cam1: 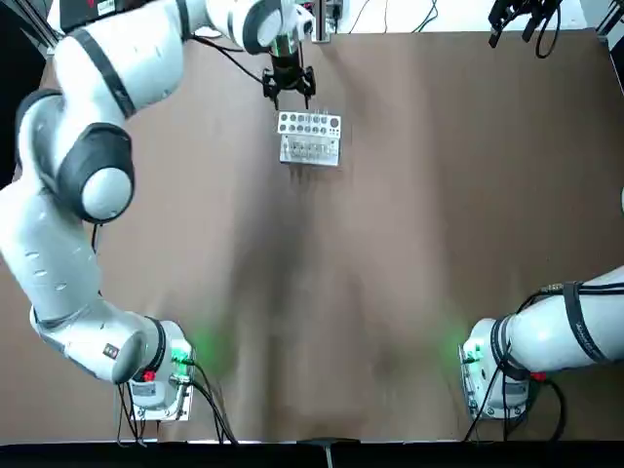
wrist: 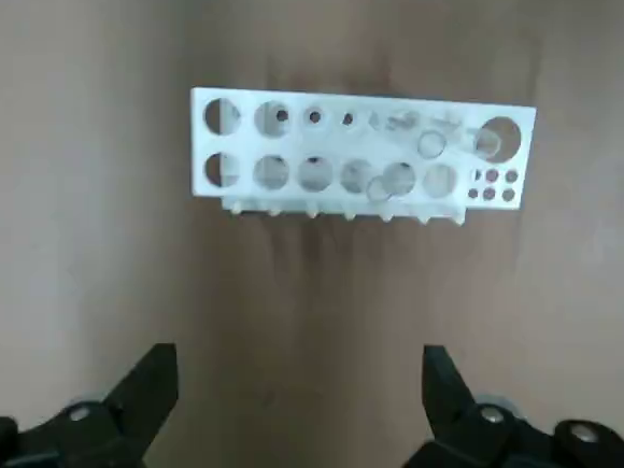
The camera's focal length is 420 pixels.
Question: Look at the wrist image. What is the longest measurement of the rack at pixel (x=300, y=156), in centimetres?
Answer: 22.3

